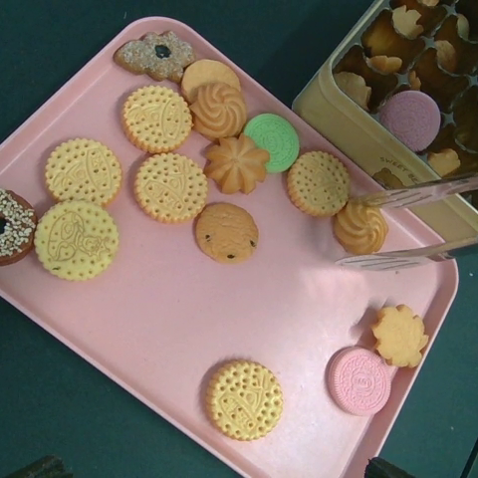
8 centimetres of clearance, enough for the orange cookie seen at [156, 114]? yes
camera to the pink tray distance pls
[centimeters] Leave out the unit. 27.5
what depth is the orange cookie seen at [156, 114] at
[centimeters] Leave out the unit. 29.0
